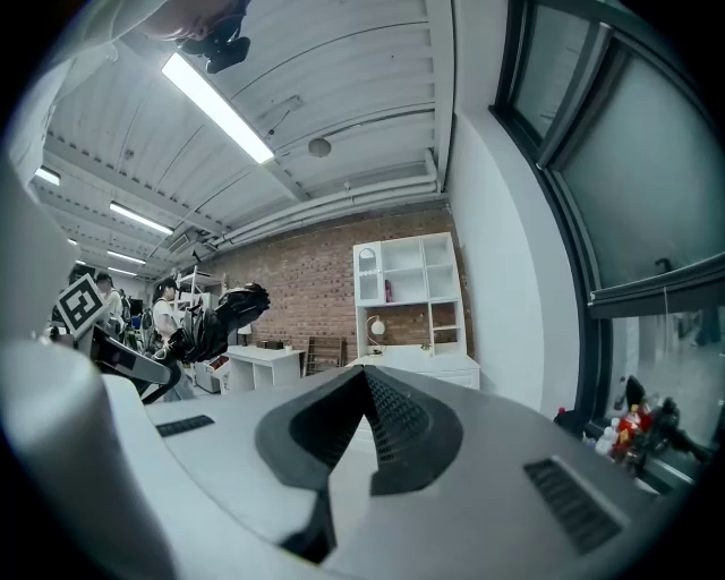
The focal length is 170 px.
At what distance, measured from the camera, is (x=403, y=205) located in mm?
2132

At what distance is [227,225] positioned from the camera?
287.2 cm

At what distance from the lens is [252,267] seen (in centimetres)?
277.8

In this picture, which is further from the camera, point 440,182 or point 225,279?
point 225,279

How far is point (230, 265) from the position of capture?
119.05 inches

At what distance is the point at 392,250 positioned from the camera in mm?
1940

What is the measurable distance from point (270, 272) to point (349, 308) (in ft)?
5.058

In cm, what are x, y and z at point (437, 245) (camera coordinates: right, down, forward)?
(81.3, -44.1, 179.8)

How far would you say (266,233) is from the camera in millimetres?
2611

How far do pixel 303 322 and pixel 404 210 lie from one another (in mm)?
2045

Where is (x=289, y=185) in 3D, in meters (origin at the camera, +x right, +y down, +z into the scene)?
(-1.001, -1.327, 1.988)

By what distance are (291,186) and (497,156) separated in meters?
2.280

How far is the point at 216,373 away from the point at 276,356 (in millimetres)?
1037

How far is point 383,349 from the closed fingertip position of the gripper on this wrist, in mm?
1813

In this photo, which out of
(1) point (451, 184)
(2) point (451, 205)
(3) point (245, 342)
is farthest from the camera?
(3) point (245, 342)

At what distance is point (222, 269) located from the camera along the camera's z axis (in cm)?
311.1

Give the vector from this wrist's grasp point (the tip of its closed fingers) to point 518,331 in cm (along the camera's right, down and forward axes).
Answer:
(89.3, 21.6, 67.0)

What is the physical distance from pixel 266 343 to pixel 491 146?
318.8 centimetres

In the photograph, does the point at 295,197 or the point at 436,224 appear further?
the point at 295,197

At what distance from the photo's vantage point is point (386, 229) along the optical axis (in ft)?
7.015

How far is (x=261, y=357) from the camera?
1736 millimetres

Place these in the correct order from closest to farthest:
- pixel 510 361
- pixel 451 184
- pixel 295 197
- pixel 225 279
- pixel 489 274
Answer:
1. pixel 510 361
2. pixel 489 274
3. pixel 451 184
4. pixel 295 197
5. pixel 225 279

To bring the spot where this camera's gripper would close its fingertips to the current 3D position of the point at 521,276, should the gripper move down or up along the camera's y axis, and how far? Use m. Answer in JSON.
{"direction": "up", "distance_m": 0.095}

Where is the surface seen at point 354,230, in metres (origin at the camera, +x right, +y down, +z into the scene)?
(-0.146, -0.744, 2.280)

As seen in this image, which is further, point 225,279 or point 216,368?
point 225,279

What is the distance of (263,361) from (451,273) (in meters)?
2.227

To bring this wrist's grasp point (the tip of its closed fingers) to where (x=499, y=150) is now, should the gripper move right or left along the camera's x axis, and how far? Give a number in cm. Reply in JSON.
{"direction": "right", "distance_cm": 85.5}
